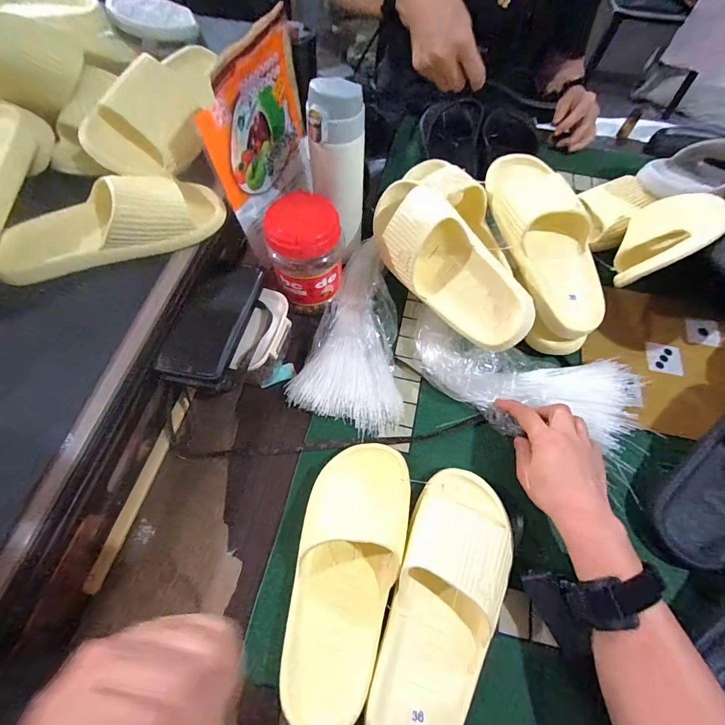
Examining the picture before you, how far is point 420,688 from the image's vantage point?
33.4cm

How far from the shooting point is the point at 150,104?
459mm

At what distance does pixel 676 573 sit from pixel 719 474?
114mm

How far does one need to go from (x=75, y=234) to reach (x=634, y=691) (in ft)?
2.25

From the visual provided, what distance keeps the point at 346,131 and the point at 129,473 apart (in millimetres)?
439

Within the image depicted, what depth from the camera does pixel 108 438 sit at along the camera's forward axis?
372 millimetres

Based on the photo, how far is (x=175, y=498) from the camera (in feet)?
1.40

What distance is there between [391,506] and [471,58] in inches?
21.81

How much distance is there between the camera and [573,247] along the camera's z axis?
1.569ft

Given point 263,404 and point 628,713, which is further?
point 263,404

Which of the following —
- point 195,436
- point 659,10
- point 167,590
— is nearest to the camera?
point 167,590

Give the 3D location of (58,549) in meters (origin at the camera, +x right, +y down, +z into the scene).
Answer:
(-0.269, 0.166, 0.341)

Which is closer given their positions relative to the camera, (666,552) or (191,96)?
(666,552)

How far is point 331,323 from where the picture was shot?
491 mm

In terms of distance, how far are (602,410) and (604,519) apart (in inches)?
5.83

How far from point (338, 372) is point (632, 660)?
0.36 m

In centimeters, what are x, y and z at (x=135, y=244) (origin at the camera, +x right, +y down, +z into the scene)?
(-24.8, -12.9, 42.0)

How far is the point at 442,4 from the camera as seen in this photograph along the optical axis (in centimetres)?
46.9

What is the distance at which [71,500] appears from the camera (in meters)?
0.34

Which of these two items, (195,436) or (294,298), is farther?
(294,298)

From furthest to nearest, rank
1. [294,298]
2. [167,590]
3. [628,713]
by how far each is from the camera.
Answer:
[294,298] → [167,590] → [628,713]

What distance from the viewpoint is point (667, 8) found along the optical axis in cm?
153.4

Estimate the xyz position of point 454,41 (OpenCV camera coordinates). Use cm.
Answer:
(11.4, -39.7, 47.6)
